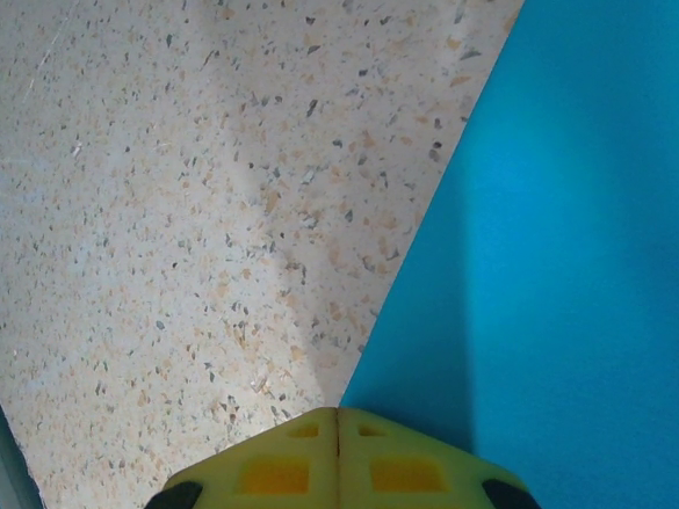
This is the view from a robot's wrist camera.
Q: The spot at pixel 201,115 further away than the spot at pixel 662,407? (Y/N)
A: Y.
Q: Please tell me whether the spot at pixel 134,208 or the paper near 576,213 is farther from the camera.
A: The spot at pixel 134,208.
Q: Find the distance between the spot at pixel 295,382 and the camera. Give it in centimeters. A rough figure will do.
A: 11 cm.
Q: How much distance separates the camera from the spot at pixel 562,239 in centimeters? A rough figure will do.
A: 7 cm.
Q: camera to the spot at pixel 469,120 distance pls
Give it in centimeters. A rough figure will do.
A: 8 cm.
Q: Give the depth of the spot at pixel 92,142 relative to the camera. Give it in centimeters. A rough figure will do.
A: 18 cm.
Q: Estimate how far the spot at pixel 295,382 lies from the paper near 576,213 in the physical scene. Give it in centimeters. A rough figure will do.
A: 7 cm.
